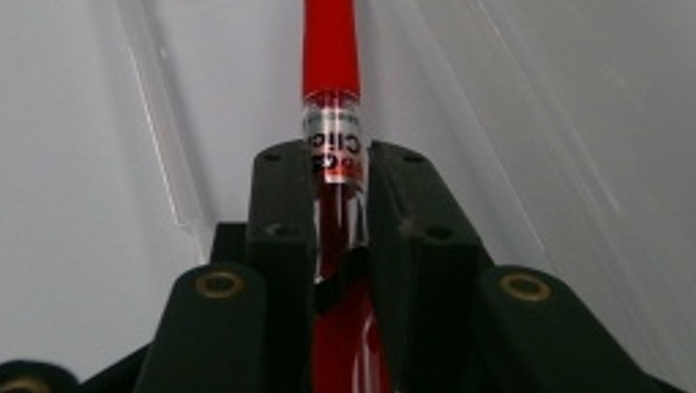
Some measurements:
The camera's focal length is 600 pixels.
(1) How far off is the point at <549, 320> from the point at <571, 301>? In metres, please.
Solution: 0.005 m
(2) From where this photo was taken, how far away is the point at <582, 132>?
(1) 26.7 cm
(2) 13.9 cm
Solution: 2
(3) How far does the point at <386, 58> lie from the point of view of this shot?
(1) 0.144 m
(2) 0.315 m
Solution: 1
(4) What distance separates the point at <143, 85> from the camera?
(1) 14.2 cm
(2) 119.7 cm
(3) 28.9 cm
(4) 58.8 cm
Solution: 1
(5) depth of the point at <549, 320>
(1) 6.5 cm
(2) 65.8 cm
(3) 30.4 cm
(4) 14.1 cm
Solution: 1
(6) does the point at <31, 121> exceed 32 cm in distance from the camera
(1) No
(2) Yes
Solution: 1
